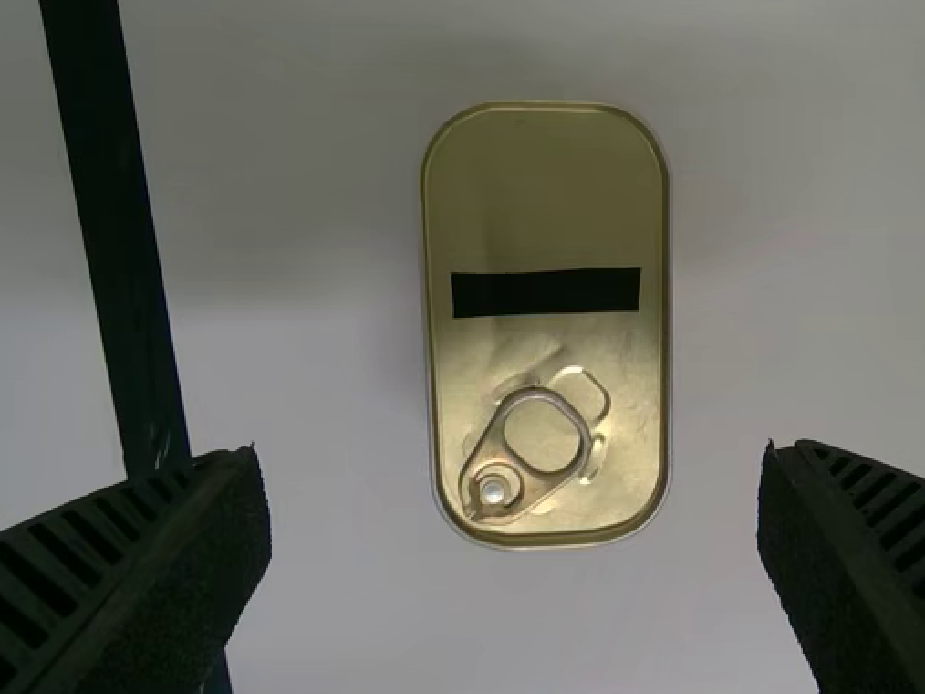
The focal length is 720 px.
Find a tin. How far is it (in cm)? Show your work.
Pixel: (544, 221)
Edges: (543, 102), (548, 546)
Apparent span = √((548 − 543)² + (546 − 102)²) = 444 px
Physical span ≈ 10.1 cm
Depth = focal length × physical span / apparent span = 720 × 10.1 / 444 = 16.4 cm
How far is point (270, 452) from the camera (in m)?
0.206
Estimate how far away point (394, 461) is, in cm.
21.1
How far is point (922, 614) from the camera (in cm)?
7.4
